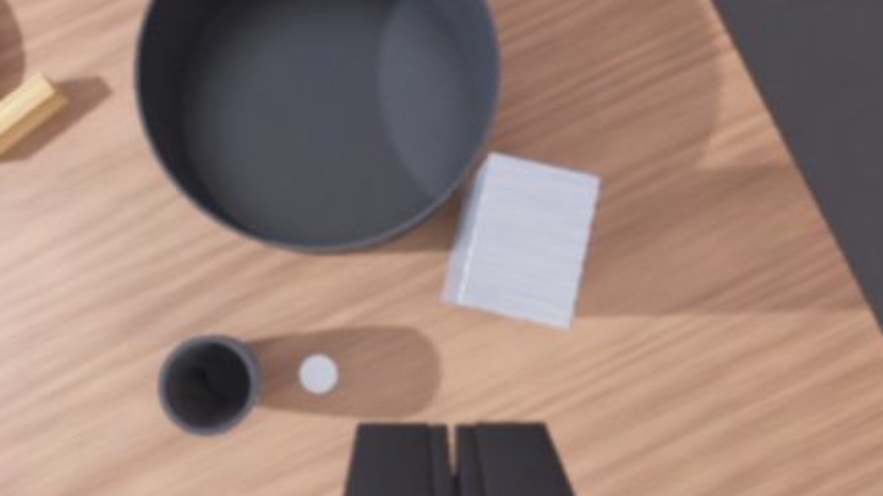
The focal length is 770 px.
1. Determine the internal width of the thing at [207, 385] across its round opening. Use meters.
0.050
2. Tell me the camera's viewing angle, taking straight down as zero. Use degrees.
5
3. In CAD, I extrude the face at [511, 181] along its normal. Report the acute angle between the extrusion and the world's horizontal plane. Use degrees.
90
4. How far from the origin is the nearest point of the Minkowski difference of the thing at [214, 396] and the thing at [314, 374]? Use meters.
0.025
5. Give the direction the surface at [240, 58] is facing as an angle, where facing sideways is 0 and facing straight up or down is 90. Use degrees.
90
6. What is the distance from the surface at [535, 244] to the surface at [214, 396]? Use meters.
0.246
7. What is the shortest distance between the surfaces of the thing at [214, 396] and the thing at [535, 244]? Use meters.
0.117
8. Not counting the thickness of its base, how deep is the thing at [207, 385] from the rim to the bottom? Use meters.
0.066
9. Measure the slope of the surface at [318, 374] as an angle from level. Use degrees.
0
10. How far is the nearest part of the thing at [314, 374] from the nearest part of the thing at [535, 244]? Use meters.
0.082
